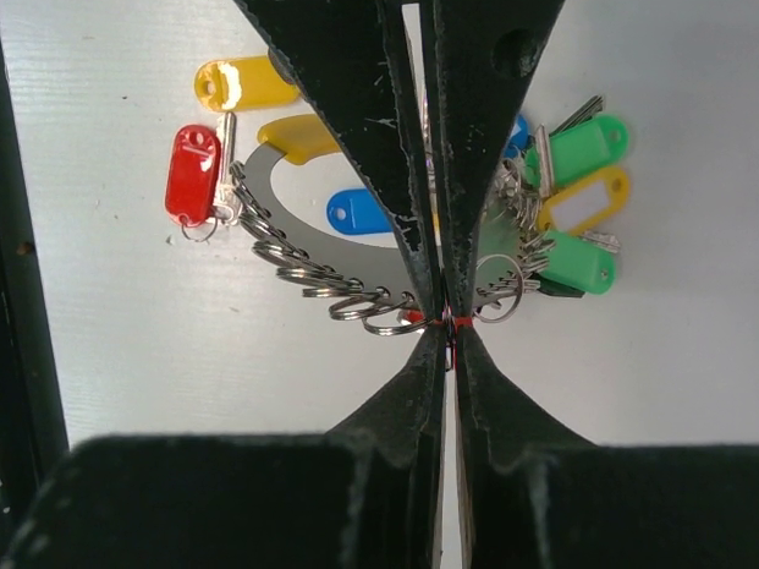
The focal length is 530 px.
**If someone accidentally deleted half the image and the yellow-tagged key at (237,85) vanished, which half went, left or right?**
left

**Suppose the yellow-tagged key at (237,85) gets packed so it sits right over the blue tag at (356,217). In the photo, does the yellow-tagged key at (237,85) move left or right?**
right

**Rejecting the object shown lower in the frame, which of the yellow-tagged key at (237,85) or the blue tag at (356,217) would be chosen?**
the yellow-tagged key

**If the image were wrongly displayed as its mirror image, which way would one look from the red-tagged key at (198,147) to find the blue tag at (356,217), right or left?**
left

**Hand placement for shoving the red-tagged key at (198,147) toward the gripper: left or right side of it, from the camera's view?**
left

